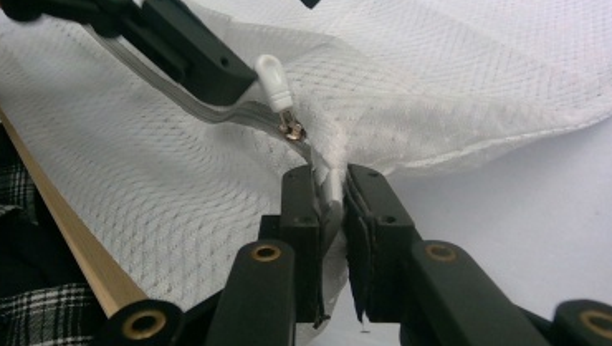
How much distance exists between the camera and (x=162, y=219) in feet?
0.603

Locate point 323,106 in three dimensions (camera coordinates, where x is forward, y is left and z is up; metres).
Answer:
(0.147, -0.007, 0.027)

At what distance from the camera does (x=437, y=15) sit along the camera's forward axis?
29.7 centimetres

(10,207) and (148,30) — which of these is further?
(10,207)

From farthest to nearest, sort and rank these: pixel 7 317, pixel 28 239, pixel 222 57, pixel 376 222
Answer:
pixel 28 239 → pixel 7 317 → pixel 222 57 → pixel 376 222

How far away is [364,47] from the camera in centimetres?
27.4

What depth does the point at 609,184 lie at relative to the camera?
0.206 m

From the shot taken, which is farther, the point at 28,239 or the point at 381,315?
the point at 28,239

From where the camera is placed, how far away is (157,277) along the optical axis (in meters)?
0.168

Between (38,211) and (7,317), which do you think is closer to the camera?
(7,317)

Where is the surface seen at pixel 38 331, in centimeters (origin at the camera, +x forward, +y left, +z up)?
(21.9, 16.7, -9.9)

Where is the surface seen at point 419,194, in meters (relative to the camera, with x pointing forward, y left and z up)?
(0.202, -0.063, -0.012)

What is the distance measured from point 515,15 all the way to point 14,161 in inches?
18.34

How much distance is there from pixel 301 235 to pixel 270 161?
4.37 inches

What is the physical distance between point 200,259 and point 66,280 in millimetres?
145

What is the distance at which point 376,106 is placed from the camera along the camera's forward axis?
0.158 m

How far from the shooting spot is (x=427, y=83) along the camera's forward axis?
25.0cm

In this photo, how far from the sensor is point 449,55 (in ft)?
0.878

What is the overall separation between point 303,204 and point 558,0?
34.1cm

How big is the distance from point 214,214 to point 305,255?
0.373 ft

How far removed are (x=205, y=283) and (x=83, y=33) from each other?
240 millimetres

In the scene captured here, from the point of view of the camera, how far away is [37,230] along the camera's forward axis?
0.282 m

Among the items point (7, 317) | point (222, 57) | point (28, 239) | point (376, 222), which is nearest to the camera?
point (376, 222)
